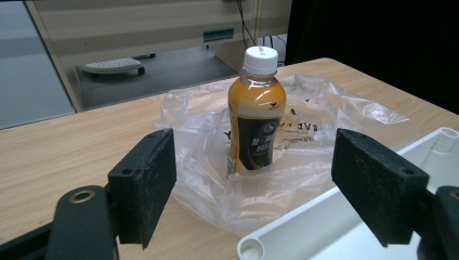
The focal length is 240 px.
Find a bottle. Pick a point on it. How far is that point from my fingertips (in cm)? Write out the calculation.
Where the fingertips would meet: pixel (249, 145), depth ~ 11.4 cm
Bottle: pixel (258, 114), depth ~ 22.0 cm
Ahead = object depth - fingertip depth = 22.0 - 11.4 = 10.6 cm
Right of the fingertips ~ 1.7 cm
Down from the fingertips ~ -2.2 cm
Total distance = sqrt(ahead**2 + right**2 + down**2) = sqrt(10.6**2 + 1.7**2 + (-2.2)**2) = 11.0 cm
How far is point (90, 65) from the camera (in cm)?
164.7
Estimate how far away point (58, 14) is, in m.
1.06
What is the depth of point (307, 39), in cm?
141.4
